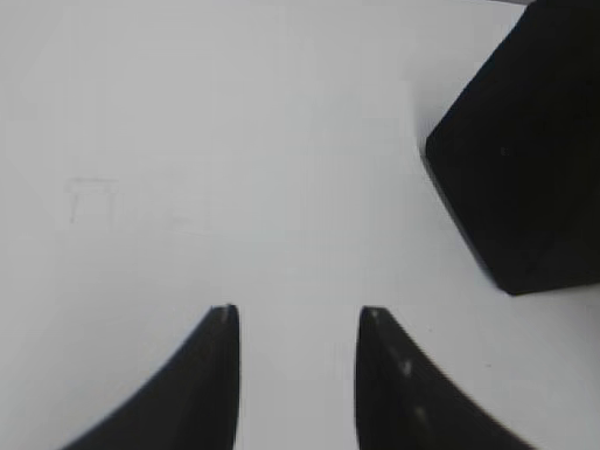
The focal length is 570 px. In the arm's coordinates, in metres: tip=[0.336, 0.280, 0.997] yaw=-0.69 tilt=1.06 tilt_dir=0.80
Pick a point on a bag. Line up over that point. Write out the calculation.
Bag: at (550, 146)
Where the gripper would land: below the picture
Gap right in the picture ≈ 0.166 m
Gap up in the picture ≈ 0.188 m
Picture right, in the arm's axes = (cos(yaw), sin(yaw)) = (cos(-0.69), sin(-0.69)) = (0.771, -0.637)
Picture up, in the arm's axes = (-sin(yaw), cos(yaw)) = (0.637, 0.771)
Move = gap right × picture right + gap up × picture up = 0.166 × (0.771, -0.637) + 0.188 × (0.637, 0.771) = (0.248, 0.039) m
Target = tip + move = (0.336, 0.280) + (0.248, 0.039) = (0.584, 0.319) m
Distance to move = √(0.248² + 0.039²) = 0.251 m
Already lined up (within 0.02 m)? 0.251 ≥ 0.02, so no
